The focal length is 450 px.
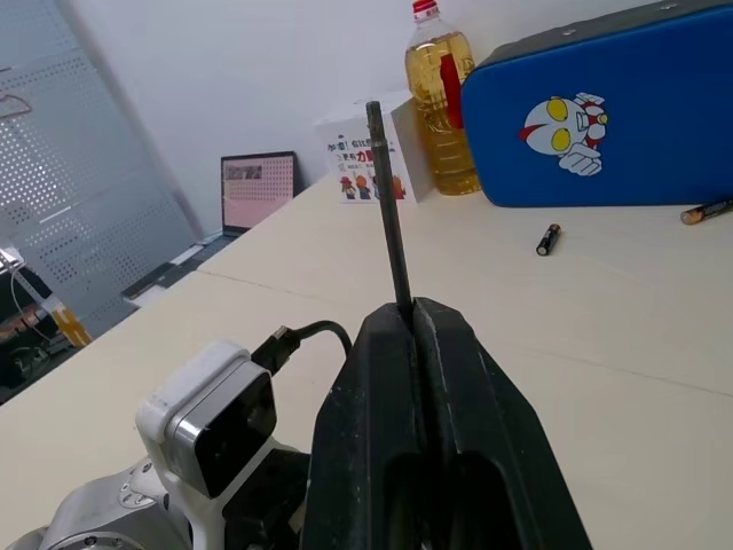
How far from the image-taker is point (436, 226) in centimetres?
61.6

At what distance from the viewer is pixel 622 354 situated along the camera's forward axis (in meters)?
0.351

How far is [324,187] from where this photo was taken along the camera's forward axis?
90.2 cm

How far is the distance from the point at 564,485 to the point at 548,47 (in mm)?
522

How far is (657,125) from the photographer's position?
1.469 feet

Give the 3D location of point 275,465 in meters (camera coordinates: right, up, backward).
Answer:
(-0.039, -0.087, -0.202)

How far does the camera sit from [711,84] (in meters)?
0.408

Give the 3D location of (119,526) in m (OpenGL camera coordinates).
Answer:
(-0.113, -0.118, -0.207)

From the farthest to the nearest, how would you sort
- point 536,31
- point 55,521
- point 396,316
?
1. point 536,31
2. point 55,521
3. point 396,316

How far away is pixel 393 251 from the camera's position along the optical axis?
0.337 feet

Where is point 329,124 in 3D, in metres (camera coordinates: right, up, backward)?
(-0.054, 0.240, -0.727)

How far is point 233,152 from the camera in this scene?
3.904 ft

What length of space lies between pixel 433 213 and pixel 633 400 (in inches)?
15.34

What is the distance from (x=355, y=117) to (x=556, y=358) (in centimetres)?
47.5

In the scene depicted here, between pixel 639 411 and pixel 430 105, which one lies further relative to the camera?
pixel 430 105

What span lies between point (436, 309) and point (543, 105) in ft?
1.602

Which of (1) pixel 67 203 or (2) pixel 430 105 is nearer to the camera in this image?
(2) pixel 430 105

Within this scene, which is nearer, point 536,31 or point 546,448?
point 546,448

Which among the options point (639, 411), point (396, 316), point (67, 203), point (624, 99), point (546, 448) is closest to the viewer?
point (546, 448)

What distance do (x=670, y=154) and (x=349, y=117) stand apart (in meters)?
0.430

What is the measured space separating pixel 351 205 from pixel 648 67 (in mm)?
467

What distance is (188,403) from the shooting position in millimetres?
170

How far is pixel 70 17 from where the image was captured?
1307 millimetres
